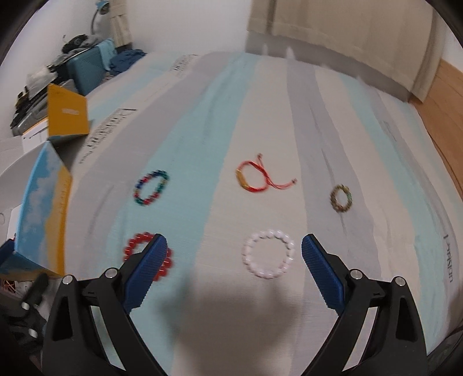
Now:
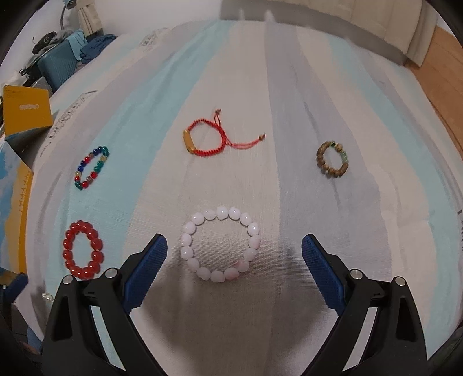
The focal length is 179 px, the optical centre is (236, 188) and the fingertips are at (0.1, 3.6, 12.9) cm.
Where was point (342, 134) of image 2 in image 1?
[349, 178]
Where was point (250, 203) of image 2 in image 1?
[288, 227]
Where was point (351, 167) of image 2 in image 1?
[353, 204]
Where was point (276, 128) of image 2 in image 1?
[303, 172]
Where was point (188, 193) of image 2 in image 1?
[246, 218]
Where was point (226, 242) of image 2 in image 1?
[273, 252]
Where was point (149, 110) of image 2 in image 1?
[200, 144]
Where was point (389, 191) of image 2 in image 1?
[381, 221]
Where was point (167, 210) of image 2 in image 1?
[231, 229]
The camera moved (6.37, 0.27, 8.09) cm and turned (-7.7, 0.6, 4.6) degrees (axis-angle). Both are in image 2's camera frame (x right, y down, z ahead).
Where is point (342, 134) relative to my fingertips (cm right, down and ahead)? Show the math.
Match in image 1: (349, 178)
Lens distortion: too large to triangulate
Estimated depth ≈ 23.9 cm
Right of the camera ≈ 17.0 cm
Down from the camera ≈ -8.5 cm
Offset = (right, down, depth) - fingertips = (17.0, -8.5, 23.9) - (0.1, 3.6, 12.9) = (16.9, -12.1, 11.0) cm
If I closed now, would that point be between the fingertips? no
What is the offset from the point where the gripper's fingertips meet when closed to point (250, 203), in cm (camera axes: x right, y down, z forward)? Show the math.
Match in image 1: (288, 227)
Lens distortion: too large to triangulate
Estimated depth ≈ 17.6 cm
Right of the camera = (x - centre x) * depth / focal length = (250 - 236) * 17.6 / 179 = 1.4 cm
Down from the camera = (y - centre y) * depth / focal length = (203 - 188) * 17.6 / 179 = 1.5 cm
Offset = (right, down, depth) - fingertips = (1.4, 1.5, 17.6) - (0.1, 3.6, 12.9) = (1.3, -2.1, 4.7) cm
If I closed now, would that point be between the fingertips? no
